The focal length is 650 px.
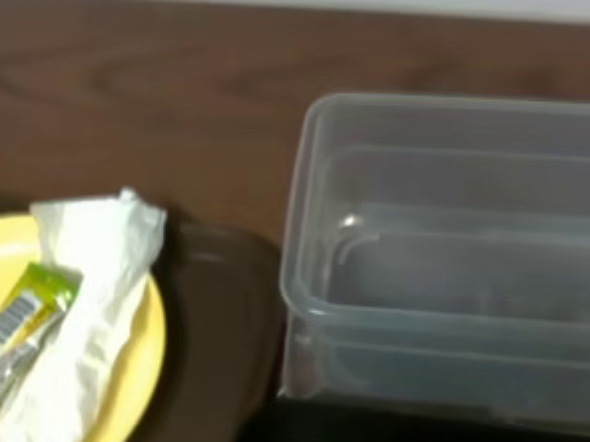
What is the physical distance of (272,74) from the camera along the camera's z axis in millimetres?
507

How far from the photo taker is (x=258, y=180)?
0.440 metres

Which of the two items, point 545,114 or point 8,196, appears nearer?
point 545,114

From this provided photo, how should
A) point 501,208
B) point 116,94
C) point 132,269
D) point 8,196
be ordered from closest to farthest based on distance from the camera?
point 132,269 → point 501,208 → point 8,196 → point 116,94

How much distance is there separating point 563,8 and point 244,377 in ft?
1.308

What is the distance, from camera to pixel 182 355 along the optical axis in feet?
1.172

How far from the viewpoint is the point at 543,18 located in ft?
1.757

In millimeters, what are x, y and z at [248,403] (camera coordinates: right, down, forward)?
(-24, 96, 334)

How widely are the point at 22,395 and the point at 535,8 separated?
47.0 centimetres

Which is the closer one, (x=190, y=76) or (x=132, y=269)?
(x=132, y=269)

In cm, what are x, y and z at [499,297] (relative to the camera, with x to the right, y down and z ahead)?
(11.9, 4.5, 36.7)

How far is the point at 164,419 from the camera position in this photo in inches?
13.15

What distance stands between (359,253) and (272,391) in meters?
0.101

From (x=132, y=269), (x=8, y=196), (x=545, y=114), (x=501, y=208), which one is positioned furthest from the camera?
(x=8, y=196)

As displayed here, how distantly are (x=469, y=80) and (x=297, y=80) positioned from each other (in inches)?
5.14

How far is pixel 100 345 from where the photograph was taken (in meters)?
0.337

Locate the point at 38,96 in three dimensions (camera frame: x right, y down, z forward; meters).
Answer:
(-0.191, -0.092, 0.502)

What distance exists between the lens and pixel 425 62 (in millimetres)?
509

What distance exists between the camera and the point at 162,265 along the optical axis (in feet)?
1.296

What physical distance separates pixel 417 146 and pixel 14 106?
0.313 meters

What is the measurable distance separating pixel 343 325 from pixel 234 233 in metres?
0.154

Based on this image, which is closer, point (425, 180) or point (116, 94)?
point (425, 180)

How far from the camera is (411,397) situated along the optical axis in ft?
1.033
